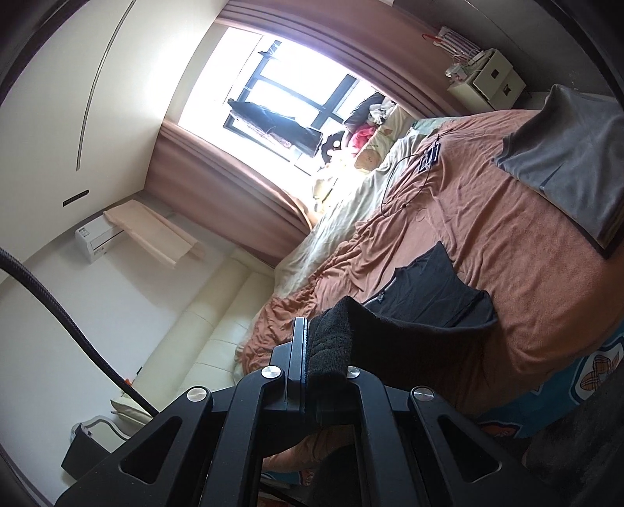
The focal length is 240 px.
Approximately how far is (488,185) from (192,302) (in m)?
1.640

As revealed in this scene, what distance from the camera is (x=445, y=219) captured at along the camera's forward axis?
0.362 metres

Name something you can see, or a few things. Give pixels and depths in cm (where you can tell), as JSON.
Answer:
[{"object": "small black knit garment", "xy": [332, 339]}, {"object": "grey folded garment", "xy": [562, 155]}, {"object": "cable", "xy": [383, 197]}, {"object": "bedside cabinet", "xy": [487, 78]}, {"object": "wrinkled rust-orange blanket", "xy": [487, 218], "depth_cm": 26.8}]

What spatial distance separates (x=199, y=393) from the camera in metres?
0.068

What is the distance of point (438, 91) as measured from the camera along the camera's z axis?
1183mm

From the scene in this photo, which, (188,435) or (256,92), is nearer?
(188,435)

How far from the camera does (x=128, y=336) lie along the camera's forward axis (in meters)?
1.083

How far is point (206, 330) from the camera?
141.2 centimetres

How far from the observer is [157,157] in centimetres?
152.7

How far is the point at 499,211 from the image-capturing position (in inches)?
9.84

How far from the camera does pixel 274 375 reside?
3.25 inches

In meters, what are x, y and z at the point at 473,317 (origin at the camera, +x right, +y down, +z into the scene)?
(0.168, 0.053, 0.214)

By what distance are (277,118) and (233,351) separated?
5.445 feet

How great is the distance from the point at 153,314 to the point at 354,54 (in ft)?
6.620

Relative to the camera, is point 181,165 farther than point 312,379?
Yes

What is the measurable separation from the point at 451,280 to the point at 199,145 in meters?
1.717

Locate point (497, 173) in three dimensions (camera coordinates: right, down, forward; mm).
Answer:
(282, -139, 277)

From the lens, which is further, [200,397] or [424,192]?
[424,192]
